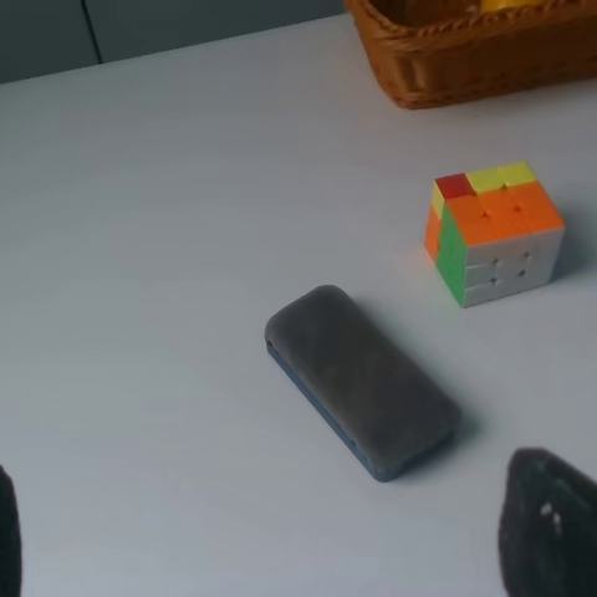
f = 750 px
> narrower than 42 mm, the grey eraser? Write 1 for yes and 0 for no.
0
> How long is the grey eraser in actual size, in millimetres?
Approx. 113 mm.
